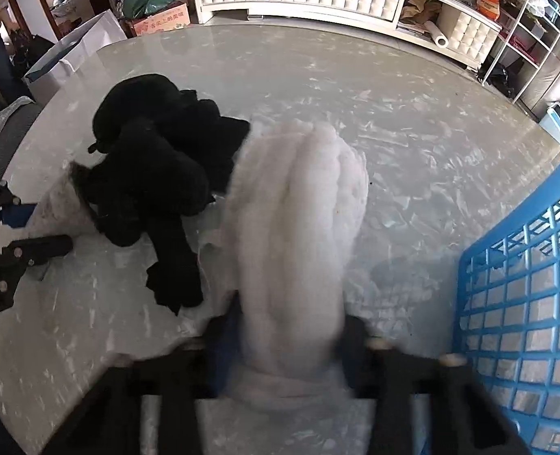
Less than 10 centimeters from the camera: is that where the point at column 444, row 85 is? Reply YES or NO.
NO
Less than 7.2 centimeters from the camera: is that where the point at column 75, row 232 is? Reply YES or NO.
NO
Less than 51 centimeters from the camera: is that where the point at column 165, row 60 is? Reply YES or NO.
YES
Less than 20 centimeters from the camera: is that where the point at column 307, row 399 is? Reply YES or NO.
YES
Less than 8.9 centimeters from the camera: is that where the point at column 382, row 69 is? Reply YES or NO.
NO
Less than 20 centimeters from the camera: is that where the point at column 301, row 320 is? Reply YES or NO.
YES
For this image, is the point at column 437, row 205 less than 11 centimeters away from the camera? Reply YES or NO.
NO
